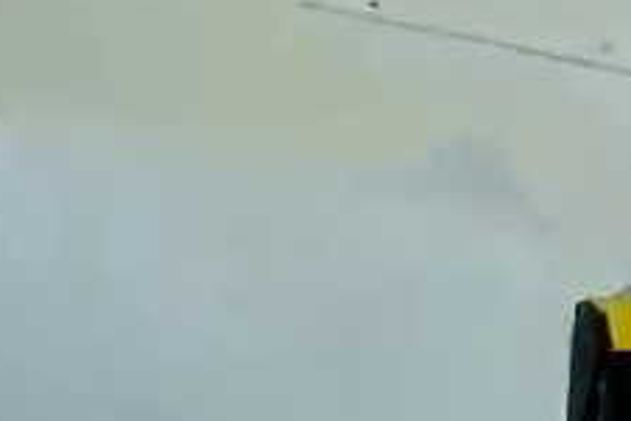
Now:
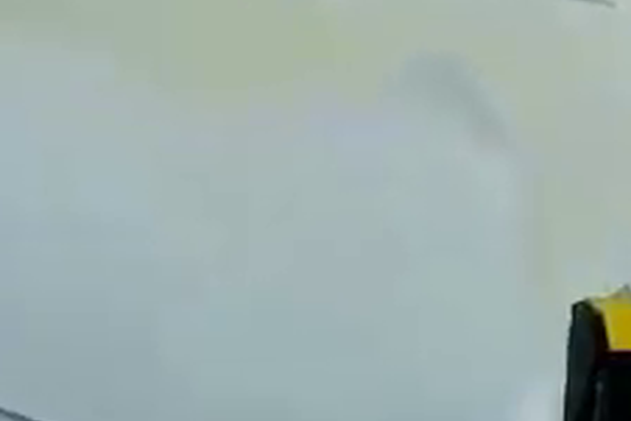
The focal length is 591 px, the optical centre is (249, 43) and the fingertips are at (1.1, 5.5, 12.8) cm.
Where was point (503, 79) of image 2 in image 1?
[531, 158]
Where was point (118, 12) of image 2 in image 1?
[158, 86]
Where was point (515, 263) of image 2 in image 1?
[532, 351]
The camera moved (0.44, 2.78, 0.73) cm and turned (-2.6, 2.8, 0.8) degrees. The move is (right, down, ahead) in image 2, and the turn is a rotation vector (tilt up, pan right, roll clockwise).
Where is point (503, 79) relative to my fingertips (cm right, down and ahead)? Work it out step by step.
Same point in image 1: (531, 158)
Lens distortion: too large to triangulate
Estimated depth ≈ 28.3 cm
Right of the camera ≈ 13.1 cm
Down from the camera ≈ 1.8 cm
From the fingertips = (right, down, depth) - fingertips = (13.1, 1.8, 28.3) - (1.1, 5.5, 12.8) = (12.0, -3.7, 15.5) cm
Between the fingers? no
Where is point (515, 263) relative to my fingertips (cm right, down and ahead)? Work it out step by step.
Same point in image 1: (532, 351)
Lens distortion: too large to triangulate
Estimated depth ≈ 17.4 cm
Right of the camera ≈ 8.9 cm
Down from the camera ≈ 7.4 cm
From the fingertips = (right, down, depth) - fingertips = (8.9, 7.4, 17.4) - (1.1, 5.5, 12.8) = (7.8, 1.9, 4.6) cm
Between the fingers? no
